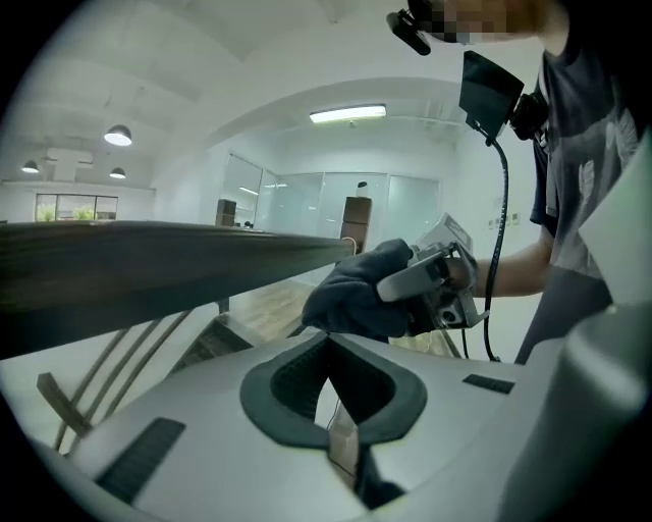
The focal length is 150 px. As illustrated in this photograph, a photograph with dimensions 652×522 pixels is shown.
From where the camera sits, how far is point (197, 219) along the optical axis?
6.231ft

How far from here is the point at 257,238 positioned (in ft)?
0.570

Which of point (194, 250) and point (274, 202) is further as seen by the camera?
point (274, 202)

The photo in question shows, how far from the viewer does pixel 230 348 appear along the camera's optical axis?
120.5cm

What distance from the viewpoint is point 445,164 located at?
6.470ft

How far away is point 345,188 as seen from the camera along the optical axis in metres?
2.681

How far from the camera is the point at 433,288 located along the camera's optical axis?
14.1cm

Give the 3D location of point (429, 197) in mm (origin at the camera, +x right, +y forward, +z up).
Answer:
(1707, 2189, 1041)

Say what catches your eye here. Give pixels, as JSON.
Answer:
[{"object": "handrail", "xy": [153, 273]}]

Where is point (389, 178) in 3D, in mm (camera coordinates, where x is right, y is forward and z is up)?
(1087, 2387, 1404)

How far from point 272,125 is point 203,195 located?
1990 mm

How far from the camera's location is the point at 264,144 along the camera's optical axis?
2583 mm

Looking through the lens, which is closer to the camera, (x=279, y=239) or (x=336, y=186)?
(x=279, y=239)

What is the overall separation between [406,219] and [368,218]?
77.65 inches

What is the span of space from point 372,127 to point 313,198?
1.809 metres

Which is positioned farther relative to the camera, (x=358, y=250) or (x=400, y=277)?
(x=358, y=250)

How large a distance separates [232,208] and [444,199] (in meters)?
3.006

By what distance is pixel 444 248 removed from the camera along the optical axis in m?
0.159
